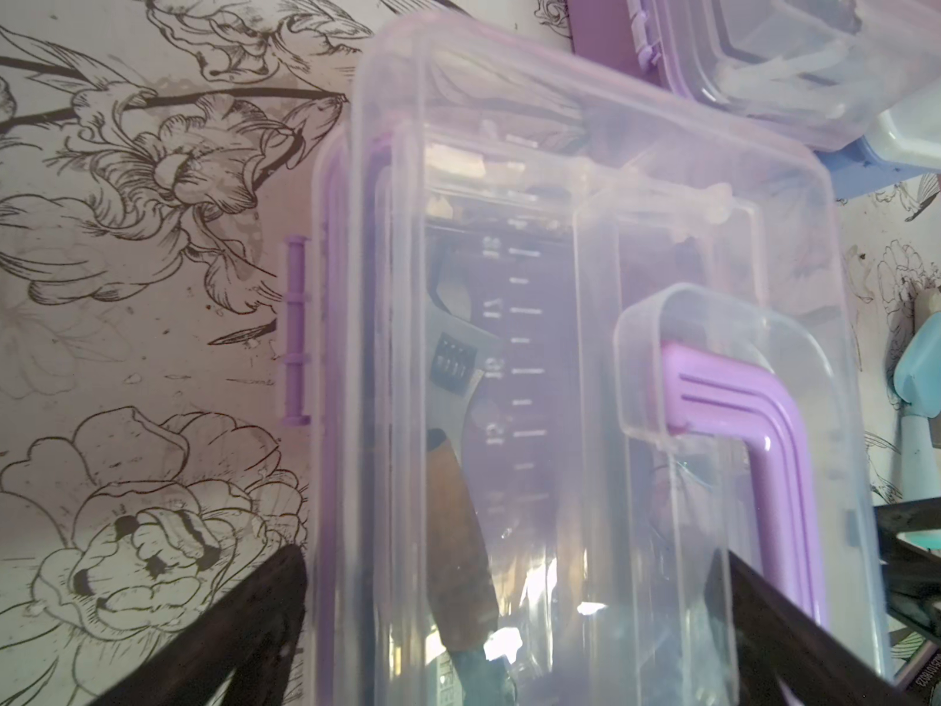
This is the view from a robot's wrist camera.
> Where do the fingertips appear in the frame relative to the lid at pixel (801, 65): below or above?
Below
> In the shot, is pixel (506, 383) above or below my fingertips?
Above
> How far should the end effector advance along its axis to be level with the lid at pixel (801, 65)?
Approximately 5.9 in
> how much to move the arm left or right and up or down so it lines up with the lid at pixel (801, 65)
Right: 5.2 in / up: 4.5 in
